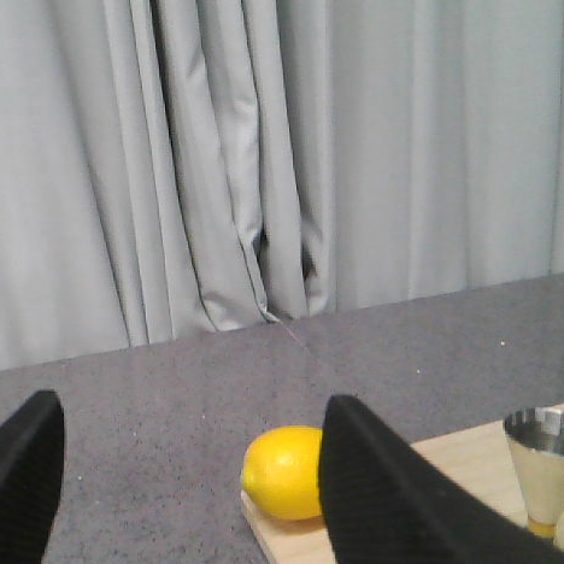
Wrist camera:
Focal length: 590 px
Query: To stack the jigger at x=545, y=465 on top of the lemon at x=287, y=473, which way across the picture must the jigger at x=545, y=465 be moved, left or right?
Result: Left.
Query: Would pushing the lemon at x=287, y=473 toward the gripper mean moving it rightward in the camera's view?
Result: No.
